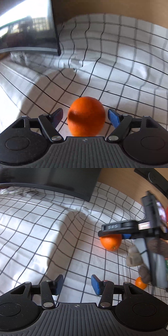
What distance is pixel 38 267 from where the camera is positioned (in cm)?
18.0

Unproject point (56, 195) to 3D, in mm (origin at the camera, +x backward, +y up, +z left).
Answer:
(-378, 261, 119)

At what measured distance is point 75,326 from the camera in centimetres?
4.2

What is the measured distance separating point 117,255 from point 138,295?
0.253m

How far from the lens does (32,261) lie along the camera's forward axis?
18.8 centimetres

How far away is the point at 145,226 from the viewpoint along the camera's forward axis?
0.480 ft

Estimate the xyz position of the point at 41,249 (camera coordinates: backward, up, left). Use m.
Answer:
(-0.205, 0.005, 0.097)

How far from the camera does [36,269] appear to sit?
0.176 meters

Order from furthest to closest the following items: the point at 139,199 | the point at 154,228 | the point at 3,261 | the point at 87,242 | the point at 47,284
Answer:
the point at 139,199 → the point at 87,242 → the point at 3,261 → the point at 154,228 → the point at 47,284

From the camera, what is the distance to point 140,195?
356mm

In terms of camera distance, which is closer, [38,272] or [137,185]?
[38,272]

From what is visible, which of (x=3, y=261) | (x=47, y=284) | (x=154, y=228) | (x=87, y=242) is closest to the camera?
(x=47, y=284)

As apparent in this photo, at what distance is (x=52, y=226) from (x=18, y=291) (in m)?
0.204

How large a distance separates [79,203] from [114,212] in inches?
6.31

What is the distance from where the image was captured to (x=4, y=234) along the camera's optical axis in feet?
0.668

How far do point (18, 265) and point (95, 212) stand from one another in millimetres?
348

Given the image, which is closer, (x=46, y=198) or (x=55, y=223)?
(x=55, y=223)

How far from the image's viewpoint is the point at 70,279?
0.670 feet

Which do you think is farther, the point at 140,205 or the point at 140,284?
the point at 140,205

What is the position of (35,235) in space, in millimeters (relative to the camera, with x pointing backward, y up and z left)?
(-222, 42, 121)

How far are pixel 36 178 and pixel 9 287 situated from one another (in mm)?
380

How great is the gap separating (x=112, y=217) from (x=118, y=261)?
20.9 cm

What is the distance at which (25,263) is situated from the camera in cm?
18.0
